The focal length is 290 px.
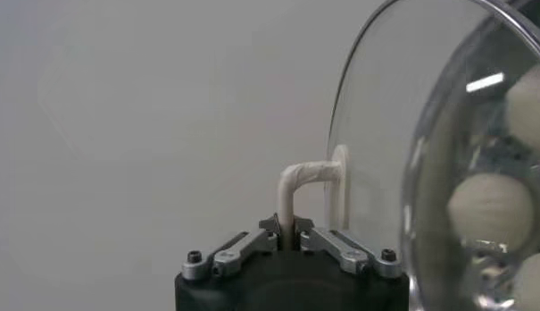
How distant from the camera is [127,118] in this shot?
56.5 centimetres

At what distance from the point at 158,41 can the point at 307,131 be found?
0.350 meters

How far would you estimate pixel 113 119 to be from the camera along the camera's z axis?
565mm

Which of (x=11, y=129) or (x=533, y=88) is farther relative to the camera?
(x=11, y=129)

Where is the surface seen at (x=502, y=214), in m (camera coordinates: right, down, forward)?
(0.196, 0.049, 0.248)

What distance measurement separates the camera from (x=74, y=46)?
57.9cm

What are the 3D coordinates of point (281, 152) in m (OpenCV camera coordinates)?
(0.022, -0.006, 0.560)

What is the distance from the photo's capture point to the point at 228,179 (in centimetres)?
55.3

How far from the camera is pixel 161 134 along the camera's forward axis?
56.3 cm

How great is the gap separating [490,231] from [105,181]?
1.916 feet

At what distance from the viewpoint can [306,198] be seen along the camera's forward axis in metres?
0.548

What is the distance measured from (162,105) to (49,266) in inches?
14.22

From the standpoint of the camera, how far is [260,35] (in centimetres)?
59.4

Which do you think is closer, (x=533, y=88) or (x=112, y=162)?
(x=533, y=88)

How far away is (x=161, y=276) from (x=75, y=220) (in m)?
0.193

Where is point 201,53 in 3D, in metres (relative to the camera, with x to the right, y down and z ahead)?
(-0.138, -0.205, 0.586)

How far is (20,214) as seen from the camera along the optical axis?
540mm

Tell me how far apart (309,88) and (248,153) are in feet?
0.575

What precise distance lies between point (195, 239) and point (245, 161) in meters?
0.170

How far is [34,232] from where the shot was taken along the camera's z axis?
0.537m
